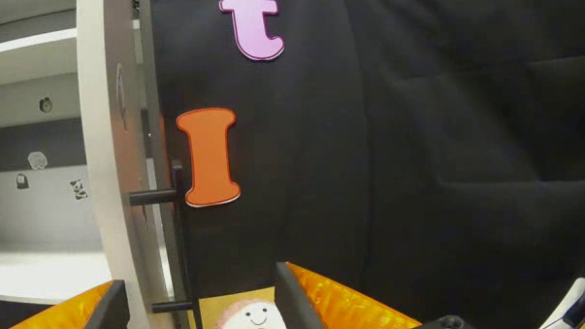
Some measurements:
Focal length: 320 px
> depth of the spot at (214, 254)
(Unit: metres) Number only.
0.282
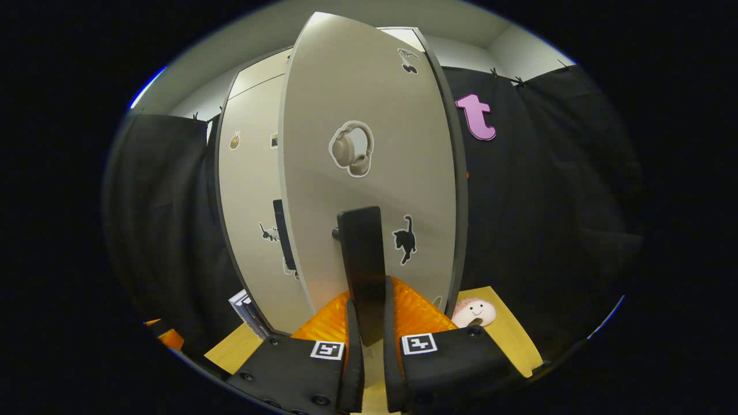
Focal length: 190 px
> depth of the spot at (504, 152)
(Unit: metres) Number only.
0.206
